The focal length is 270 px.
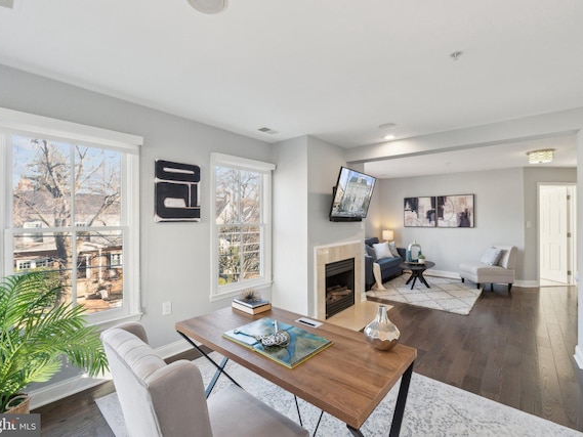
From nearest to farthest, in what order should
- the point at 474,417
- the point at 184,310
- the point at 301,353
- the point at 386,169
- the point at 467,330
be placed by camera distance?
the point at 301,353 → the point at 474,417 → the point at 184,310 → the point at 467,330 → the point at 386,169

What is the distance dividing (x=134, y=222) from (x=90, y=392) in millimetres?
1379

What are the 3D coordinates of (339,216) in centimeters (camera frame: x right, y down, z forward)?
(67, -3, 375)

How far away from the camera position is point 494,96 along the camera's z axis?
2288 mm

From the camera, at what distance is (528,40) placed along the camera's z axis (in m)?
1.56

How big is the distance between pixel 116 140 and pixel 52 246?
97 centimetres

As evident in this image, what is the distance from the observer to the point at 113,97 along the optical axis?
2.38m

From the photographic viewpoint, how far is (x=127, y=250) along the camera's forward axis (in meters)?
2.50

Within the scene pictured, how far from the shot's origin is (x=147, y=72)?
6.51ft

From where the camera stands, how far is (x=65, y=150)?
7.21ft

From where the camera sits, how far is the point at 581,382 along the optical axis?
2228 mm

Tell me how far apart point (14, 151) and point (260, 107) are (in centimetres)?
188

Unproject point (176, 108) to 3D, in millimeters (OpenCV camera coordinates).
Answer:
(-1102, -1057, 2638)

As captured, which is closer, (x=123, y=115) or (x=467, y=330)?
(x=123, y=115)

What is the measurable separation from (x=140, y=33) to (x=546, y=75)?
9.01ft

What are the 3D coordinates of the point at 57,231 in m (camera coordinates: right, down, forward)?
(-1.81, 0.10, 2.15)

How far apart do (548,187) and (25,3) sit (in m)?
8.07

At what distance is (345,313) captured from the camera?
3906mm

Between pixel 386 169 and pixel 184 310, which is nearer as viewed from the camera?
pixel 184 310

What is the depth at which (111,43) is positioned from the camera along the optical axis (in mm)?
1657

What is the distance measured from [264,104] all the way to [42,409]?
2902mm

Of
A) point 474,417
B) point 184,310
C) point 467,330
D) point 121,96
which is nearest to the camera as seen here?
point 474,417

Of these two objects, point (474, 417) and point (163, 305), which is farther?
point (163, 305)
